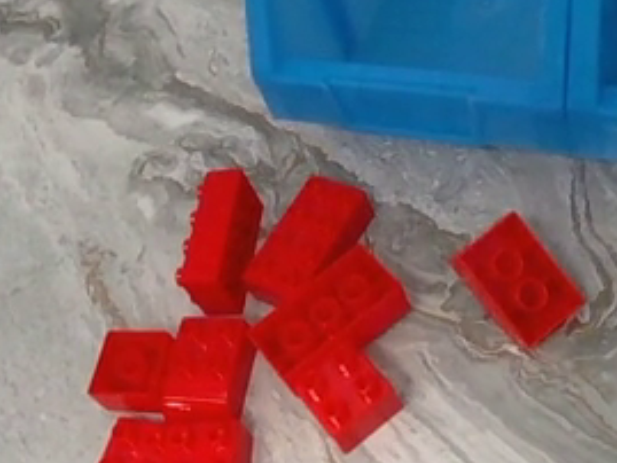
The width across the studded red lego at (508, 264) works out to 0.05 m.
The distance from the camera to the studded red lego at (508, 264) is 0.37 m.
